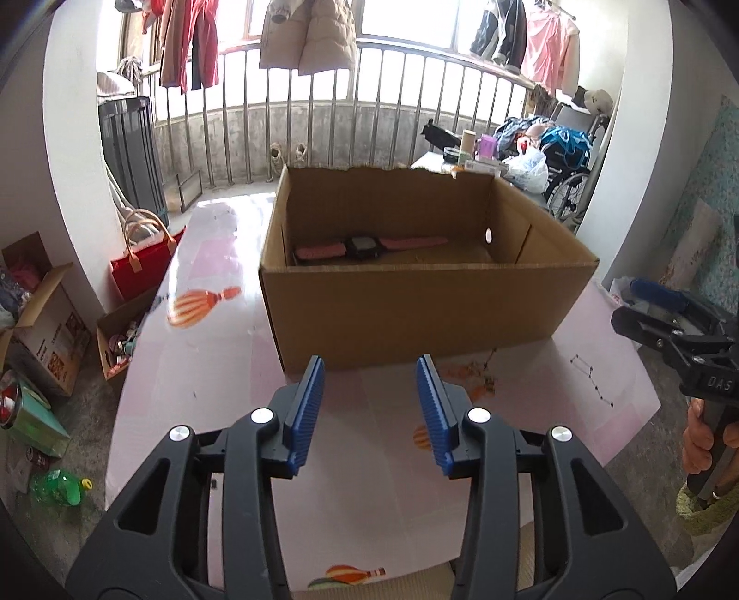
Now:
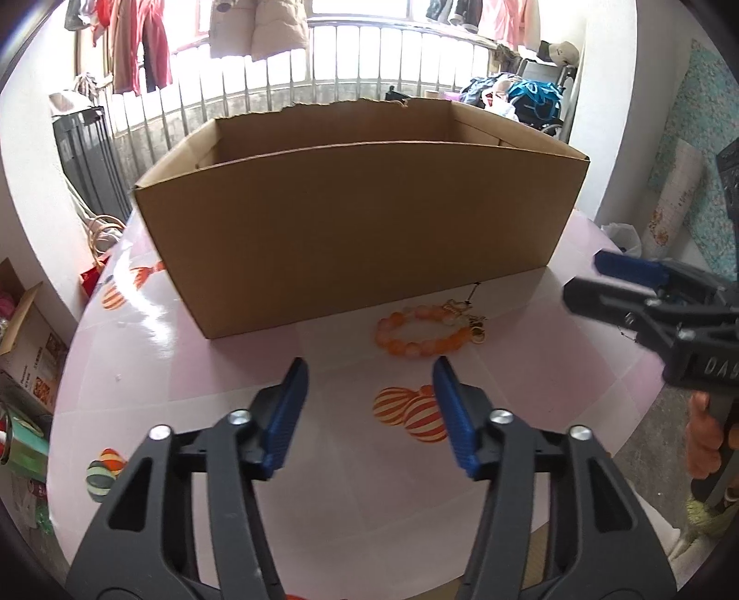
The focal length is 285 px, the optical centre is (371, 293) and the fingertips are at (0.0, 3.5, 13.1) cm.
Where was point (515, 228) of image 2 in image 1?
[530, 315]
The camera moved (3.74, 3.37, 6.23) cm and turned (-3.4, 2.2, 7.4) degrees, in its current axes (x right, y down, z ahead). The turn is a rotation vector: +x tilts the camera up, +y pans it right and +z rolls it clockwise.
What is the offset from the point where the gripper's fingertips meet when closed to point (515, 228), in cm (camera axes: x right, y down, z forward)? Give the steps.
Same point in image 1: (530, 315)
Lens distortion: too large to triangulate
Depth by eye: about 18.2 cm
Right of the camera: about 10.3 cm
Down from the camera: about -4.7 cm
Offset = (right, down, depth) - fingertips = (10.3, -4.7, 18.2) - (0.0, 3.5, 13.1) = (10.3, -8.2, 5.1) cm
Would closing now pinch that exact spot? no
